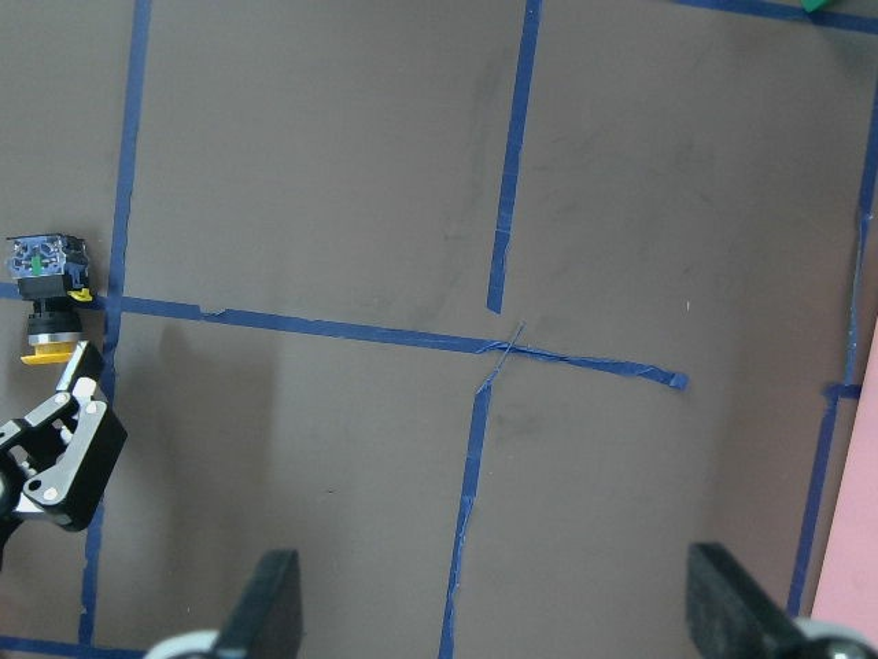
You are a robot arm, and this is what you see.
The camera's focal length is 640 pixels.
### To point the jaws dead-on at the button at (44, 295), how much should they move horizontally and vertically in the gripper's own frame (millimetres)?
248 millimetres to the left, then 56 millimetres up

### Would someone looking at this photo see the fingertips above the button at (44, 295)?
No

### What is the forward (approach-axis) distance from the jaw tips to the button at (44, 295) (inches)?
About 8.6 inches

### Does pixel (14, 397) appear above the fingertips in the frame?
Yes

